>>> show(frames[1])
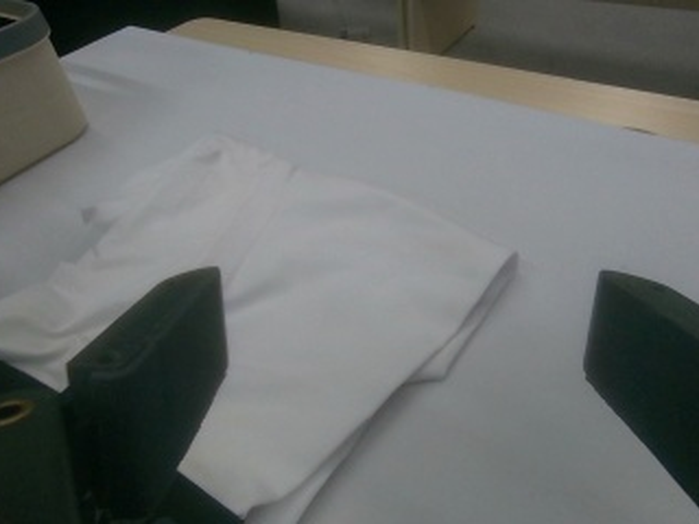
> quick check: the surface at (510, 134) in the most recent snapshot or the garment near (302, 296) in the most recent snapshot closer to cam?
The garment near (302, 296) in the most recent snapshot
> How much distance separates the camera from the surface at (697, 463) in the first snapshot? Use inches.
Around 2.7 inches
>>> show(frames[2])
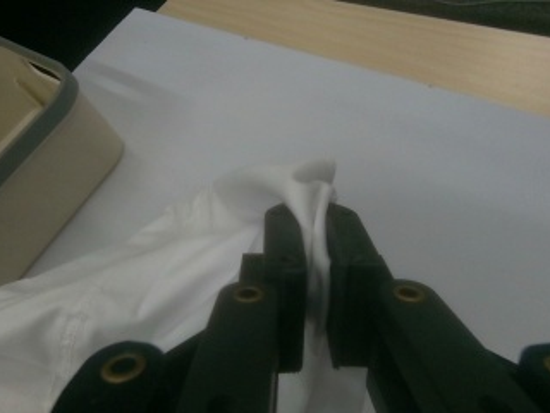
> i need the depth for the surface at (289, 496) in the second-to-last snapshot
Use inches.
Around 7.0 inches
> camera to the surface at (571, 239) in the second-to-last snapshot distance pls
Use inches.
Around 9.9 inches
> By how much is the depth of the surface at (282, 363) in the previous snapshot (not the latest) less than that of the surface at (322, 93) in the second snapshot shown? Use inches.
4.4 inches
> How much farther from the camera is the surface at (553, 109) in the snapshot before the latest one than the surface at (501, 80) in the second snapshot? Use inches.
2.7 inches
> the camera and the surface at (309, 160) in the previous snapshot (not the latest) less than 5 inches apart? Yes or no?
No
